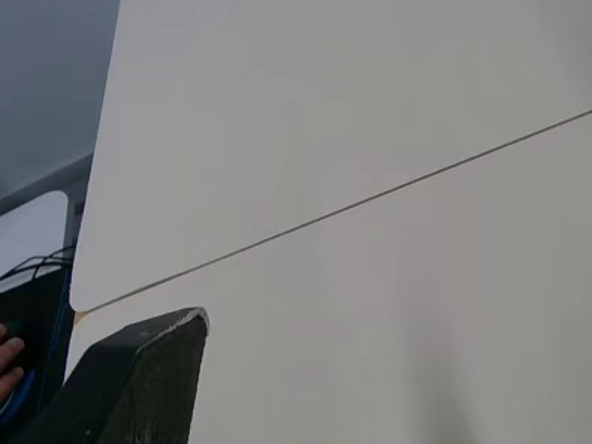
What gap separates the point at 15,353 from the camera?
569 mm

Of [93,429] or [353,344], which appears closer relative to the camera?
[93,429]

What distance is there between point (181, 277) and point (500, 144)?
7.19 inches

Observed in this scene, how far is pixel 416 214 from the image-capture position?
0.908ft

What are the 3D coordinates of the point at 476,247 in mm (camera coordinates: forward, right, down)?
(250, 79, 11)

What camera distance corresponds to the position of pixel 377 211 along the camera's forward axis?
0.290 m

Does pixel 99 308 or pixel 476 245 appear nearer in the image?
pixel 476 245

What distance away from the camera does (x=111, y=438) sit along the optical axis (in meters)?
0.063

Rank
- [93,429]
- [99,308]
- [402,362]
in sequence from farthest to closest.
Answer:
1. [99,308]
2. [402,362]
3. [93,429]

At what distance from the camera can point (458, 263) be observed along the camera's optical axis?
0.248 metres

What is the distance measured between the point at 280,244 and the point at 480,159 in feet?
0.359

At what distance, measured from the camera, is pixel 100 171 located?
1.498 feet

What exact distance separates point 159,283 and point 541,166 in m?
0.213

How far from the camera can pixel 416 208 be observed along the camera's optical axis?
0.280 meters

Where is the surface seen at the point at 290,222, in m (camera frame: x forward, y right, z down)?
(0.313, -0.002, 0.000)

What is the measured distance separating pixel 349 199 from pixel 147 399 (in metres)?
0.237

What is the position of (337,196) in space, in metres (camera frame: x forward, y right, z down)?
(0.308, 0.022, -0.013)

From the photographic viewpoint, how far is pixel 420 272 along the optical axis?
0.835 feet

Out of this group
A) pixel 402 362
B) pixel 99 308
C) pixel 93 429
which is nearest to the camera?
pixel 93 429

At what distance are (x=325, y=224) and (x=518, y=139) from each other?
0.341 feet

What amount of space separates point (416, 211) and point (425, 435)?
0.364ft

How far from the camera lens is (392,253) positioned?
26.9 centimetres

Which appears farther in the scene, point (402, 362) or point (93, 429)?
point (402, 362)
